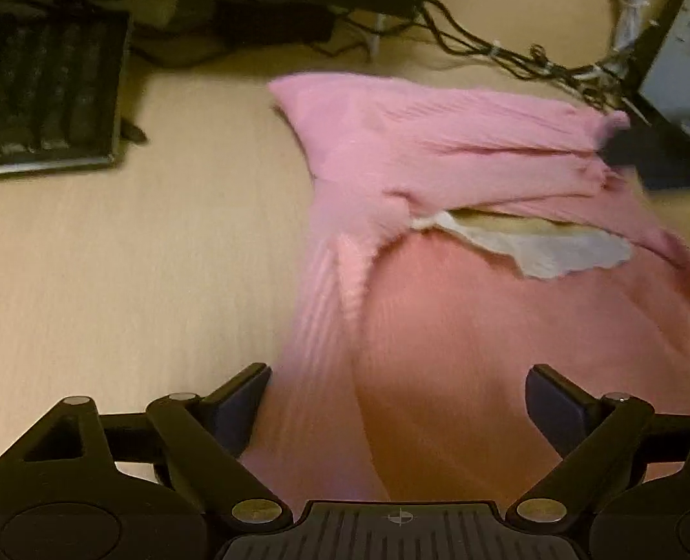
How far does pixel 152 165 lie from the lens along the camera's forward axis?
26.9 centimetres

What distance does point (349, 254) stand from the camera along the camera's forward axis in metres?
0.230

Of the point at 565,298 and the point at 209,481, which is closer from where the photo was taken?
the point at 209,481

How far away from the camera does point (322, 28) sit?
0.421 m

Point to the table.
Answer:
(73, 293)

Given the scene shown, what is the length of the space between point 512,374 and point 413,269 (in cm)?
6.9

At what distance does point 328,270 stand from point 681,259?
9.77 inches

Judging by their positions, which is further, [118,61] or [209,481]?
[118,61]

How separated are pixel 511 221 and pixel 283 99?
0.541 ft

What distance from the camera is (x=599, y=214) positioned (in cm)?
29.6

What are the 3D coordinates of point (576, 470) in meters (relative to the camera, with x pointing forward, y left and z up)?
(0.069, -0.037, -0.032)

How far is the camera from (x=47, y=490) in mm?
61

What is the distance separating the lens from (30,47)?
0.783 feet

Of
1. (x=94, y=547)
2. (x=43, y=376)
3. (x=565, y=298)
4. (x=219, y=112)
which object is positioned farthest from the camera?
(x=219, y=112)

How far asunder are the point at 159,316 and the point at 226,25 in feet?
1.013

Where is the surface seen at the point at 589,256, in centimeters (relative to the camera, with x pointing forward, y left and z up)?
(27.2, -14.9, 1.4)

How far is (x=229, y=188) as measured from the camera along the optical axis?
0.887ft

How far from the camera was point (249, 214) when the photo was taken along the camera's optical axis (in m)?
0.259
